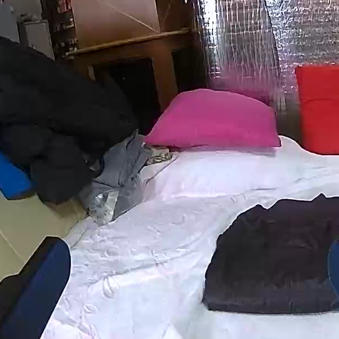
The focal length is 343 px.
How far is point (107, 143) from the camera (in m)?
0.964
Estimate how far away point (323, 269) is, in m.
0.485
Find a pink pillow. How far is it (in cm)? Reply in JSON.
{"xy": [215, 120], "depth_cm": 98.7}
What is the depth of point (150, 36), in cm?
116.7
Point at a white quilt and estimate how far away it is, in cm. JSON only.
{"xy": [143, 264], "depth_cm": 66.9}
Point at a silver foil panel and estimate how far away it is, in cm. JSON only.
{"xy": [320, 26], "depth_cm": 117.8}
